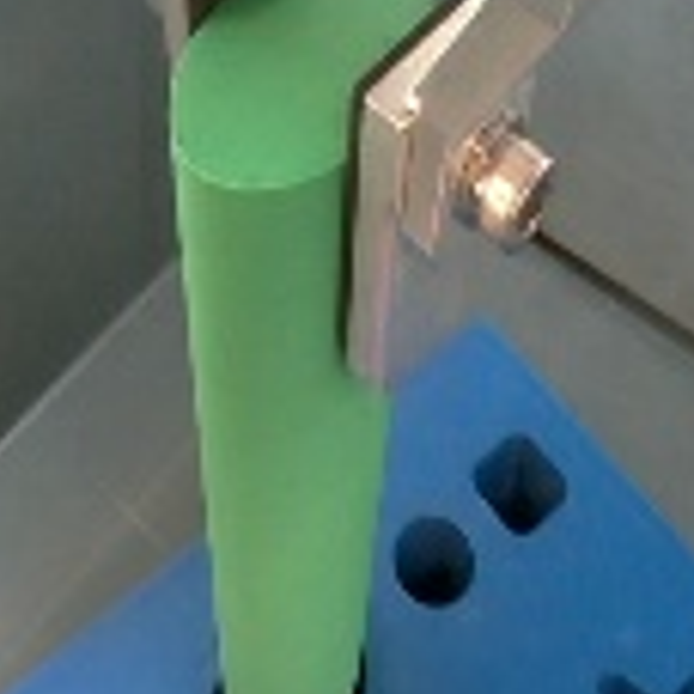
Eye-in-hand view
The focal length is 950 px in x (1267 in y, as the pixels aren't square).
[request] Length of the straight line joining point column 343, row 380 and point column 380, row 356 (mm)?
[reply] Around 15 mm.
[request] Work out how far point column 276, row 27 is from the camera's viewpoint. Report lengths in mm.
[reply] Close to 128 mm.
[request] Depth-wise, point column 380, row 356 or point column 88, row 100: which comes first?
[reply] Point column 380, row 356, I think.
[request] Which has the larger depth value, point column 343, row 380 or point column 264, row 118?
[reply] That's point column 343, row 380.
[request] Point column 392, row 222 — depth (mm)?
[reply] Approximately 115 mm.
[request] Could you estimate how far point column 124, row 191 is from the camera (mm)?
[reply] About 361 mm from the camera.
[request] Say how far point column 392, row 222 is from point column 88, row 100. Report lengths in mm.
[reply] Just about 251 mm.
